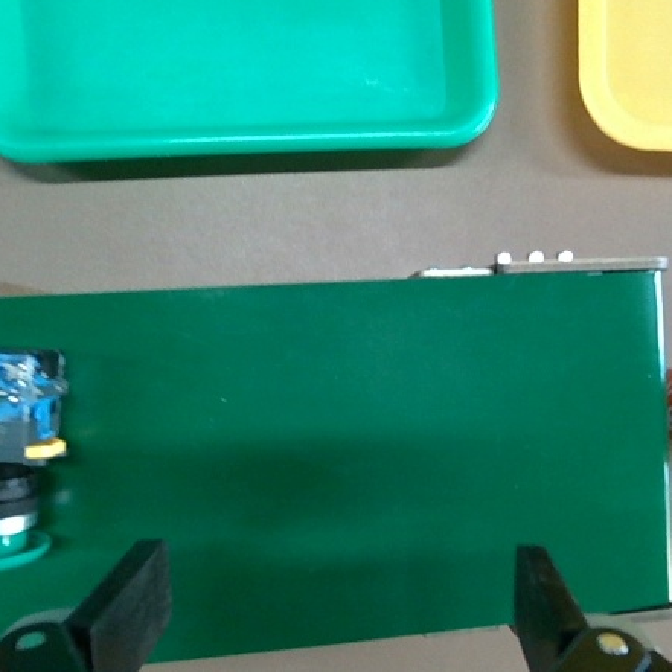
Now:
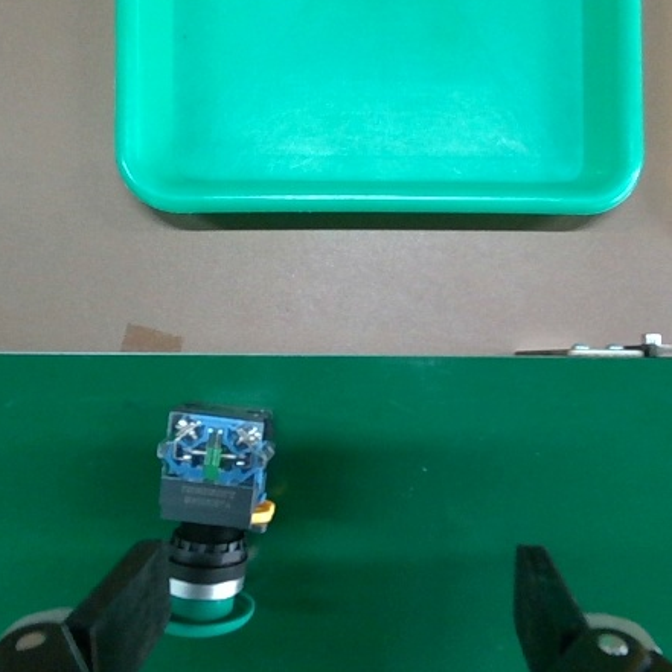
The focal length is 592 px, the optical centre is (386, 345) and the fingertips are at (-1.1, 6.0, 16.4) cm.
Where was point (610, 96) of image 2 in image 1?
[465, 31]
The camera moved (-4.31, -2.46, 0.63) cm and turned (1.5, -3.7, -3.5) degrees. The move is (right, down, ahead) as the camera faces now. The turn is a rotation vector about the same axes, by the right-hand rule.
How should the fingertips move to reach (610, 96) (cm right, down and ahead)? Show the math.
Same point in image 1: (465, 31)
Lens distortion: small
With the camera's turn undone = (465, 31) rotated by (-1.5, 3.7, 3.5) degrees = (522, 54)
Shift in x = 522 − 610 = -88 px
Pixels from centre = 522 − 386 = 136 px
Depth = (focal length × move right − pixels from centre × move ahead) ÷ shift = (592 × (-4.31) − 136 × 0.63) ÷ (-88) = (-2551.52 − 85.68) ÷ (-88) = -2637.2 ÷ (-88) = 30.0 cm
Right of the camera ≈ 11.5 cm
Down from the camera ≈ -12.8 cm
From the fingertips = (right, down, depth) − fingertips = (11.5, -12.8, 30.0) − (-1.1, 6.0, 16.4) = (12.6, -18.8, 13.6) cm
Between the fingers? no
